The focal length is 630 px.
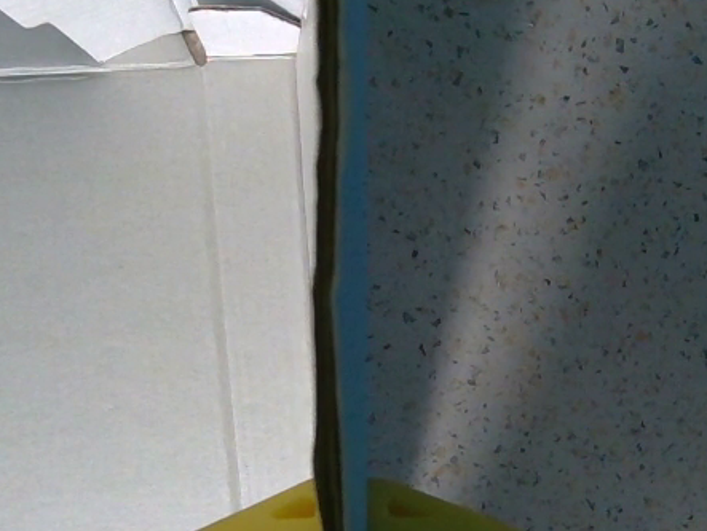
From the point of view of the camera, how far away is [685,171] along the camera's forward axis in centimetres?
21.5

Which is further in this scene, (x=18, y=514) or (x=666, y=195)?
(x=666, y=195)

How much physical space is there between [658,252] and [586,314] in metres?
0.033

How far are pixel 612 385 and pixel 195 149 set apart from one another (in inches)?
6.37

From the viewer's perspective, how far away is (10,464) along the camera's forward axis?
193 mm

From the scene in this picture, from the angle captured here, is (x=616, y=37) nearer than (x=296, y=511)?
No

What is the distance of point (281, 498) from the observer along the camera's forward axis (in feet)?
0.268

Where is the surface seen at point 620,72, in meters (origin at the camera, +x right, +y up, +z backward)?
(0.088, 0.064, -0.208)

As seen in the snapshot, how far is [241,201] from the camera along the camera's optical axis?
19.5 centimetres

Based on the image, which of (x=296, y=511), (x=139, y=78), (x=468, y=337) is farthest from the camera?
(x=468, y=337)

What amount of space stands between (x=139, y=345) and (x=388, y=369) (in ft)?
0.264

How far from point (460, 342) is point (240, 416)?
3.02 inches

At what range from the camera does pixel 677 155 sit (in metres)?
0.214

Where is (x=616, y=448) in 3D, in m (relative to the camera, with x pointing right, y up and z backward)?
(0.094, -0.066, -0.222)

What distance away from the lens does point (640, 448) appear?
223 mm

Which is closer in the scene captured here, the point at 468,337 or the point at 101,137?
the point at 101,137

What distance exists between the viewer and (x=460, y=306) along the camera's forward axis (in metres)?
0.208

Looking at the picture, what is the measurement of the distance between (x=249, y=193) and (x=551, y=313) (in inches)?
4.27

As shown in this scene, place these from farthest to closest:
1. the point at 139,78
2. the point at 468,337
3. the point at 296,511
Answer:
the point at 468,337 > the point at 139,78 > the point at 296,511

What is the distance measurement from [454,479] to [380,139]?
0.386 feet

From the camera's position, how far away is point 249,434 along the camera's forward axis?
0.665 ft

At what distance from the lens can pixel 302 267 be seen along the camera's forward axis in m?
0.199

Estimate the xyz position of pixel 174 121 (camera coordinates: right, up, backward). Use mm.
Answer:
(-54, 44, -190)
